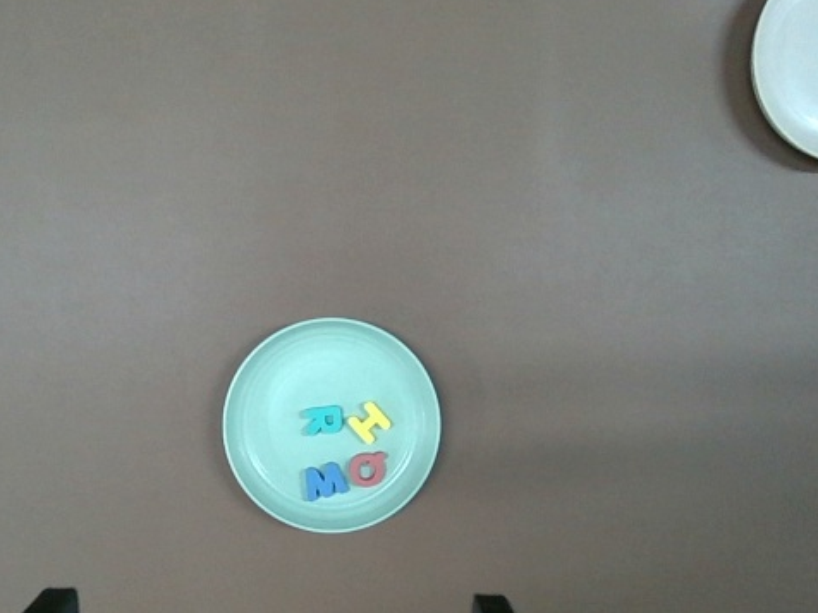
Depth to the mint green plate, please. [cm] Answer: 62.7 centimeters
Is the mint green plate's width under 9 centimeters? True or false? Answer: False
